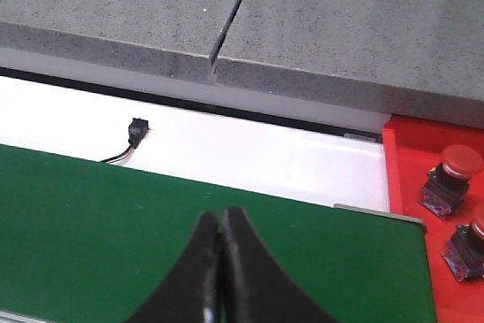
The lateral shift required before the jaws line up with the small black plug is 102mm left.
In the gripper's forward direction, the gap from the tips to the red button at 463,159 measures 291mm.
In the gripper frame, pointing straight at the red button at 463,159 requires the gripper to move down.
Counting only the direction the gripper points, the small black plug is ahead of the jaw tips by 398mm.
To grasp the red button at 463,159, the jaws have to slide right.
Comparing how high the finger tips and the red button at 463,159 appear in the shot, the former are lower.
